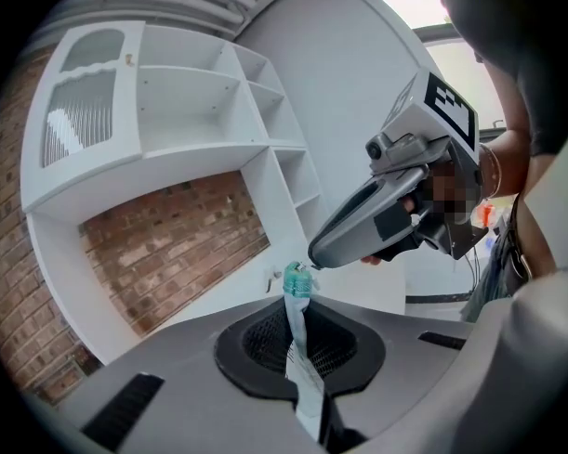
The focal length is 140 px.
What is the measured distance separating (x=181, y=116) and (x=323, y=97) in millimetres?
689

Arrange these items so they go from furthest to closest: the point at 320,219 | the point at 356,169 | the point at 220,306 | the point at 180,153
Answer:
the point at 320,219
the point at 356,169
the point at 220,306
the point at 180,153

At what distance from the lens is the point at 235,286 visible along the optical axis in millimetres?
563

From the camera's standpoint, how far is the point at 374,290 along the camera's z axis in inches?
12.75

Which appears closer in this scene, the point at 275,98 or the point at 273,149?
the point at 273,149

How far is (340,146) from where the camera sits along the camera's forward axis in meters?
0.626

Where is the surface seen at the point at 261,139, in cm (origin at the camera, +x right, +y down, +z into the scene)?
(-8.6, -32.7, 47.6)

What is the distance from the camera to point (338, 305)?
8.2 cm

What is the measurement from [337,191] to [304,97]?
56.8cm

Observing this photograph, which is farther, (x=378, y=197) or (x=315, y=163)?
(x=315, y=163)

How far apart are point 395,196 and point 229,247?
68.9cm

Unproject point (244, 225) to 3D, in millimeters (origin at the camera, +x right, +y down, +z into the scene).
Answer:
(-208, -10, 741)

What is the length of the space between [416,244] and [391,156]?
97 millimetres

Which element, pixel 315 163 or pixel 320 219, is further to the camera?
pixel 320 219

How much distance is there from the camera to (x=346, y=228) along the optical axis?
93 millimetres

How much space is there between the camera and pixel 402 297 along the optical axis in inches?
10.16

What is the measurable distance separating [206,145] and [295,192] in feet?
1.878

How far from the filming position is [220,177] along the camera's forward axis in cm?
65.9

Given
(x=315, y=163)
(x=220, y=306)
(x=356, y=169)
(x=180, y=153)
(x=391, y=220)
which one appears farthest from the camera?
(x=315, y=163)

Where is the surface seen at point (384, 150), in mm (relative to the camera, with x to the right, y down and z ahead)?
(92, -71, 103)

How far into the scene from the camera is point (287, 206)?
559 mm

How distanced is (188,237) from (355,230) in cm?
63.1

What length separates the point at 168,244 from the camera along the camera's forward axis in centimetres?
47.1
